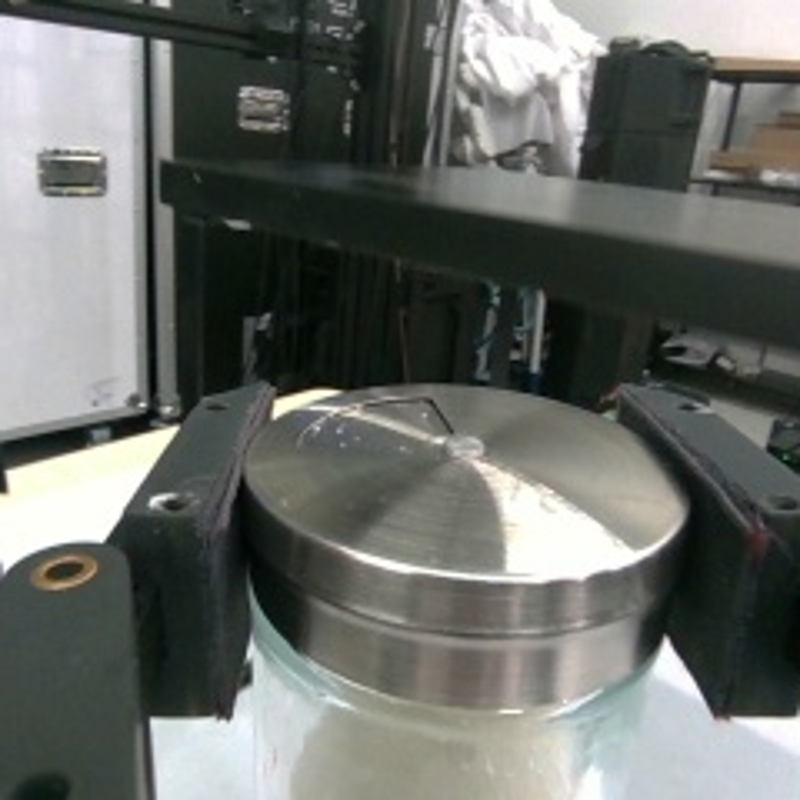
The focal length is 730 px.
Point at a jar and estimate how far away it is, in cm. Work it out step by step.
Pixel: (468, 511)
Edge pixels: (255, 593), (665, 593)
Span in pixels = 665 − 255 = 410 px
Real span ≈ 4.3 cm
Depth = focal length × real span / span in pixels = 730 × 4.3 / 410 = 7.7 cm
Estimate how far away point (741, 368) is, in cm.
288.9
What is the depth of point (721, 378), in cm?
279.4
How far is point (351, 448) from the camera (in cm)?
8.8
